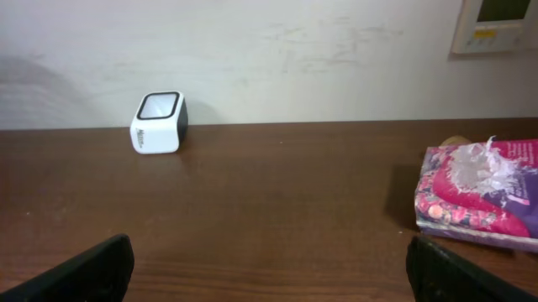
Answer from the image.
[request] For the next grasp on the pink package, shift left or shift right?
[reply] right
[request] Give the along-axis distance from the fingertip plane to the pink package. [meters]
[reply] about 0.17 meters
